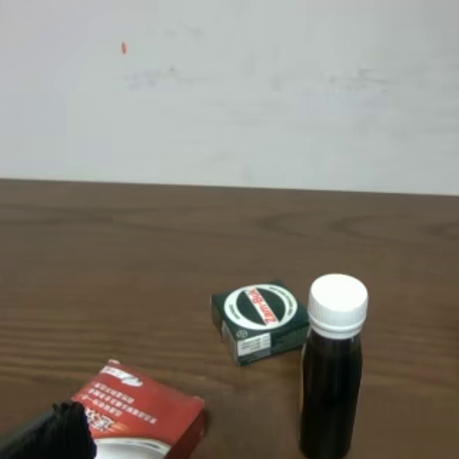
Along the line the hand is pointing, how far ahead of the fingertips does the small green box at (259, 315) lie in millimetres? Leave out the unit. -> 224
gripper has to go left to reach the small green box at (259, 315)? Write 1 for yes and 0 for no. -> 1
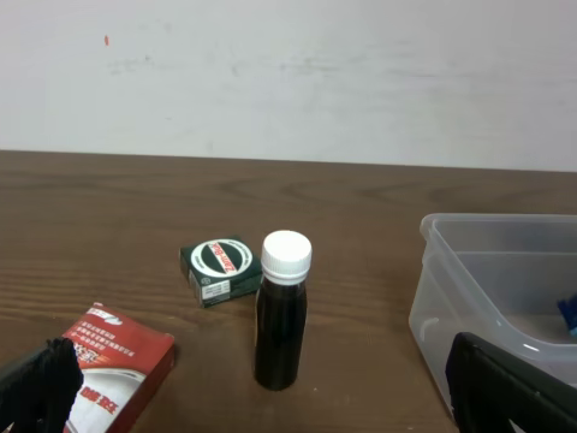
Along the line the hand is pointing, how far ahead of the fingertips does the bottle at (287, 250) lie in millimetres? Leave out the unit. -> 126
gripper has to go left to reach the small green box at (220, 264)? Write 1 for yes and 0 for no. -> 1
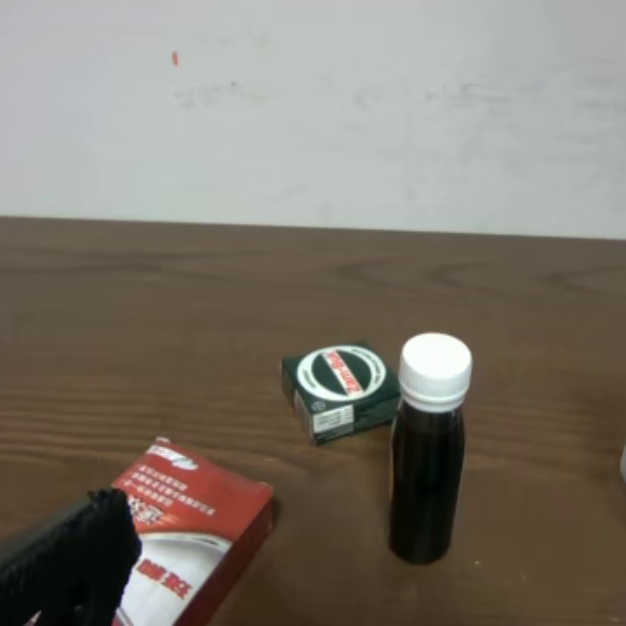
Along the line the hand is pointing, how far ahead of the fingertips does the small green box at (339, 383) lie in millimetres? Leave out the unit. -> 224
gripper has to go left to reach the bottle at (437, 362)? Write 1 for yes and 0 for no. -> 0
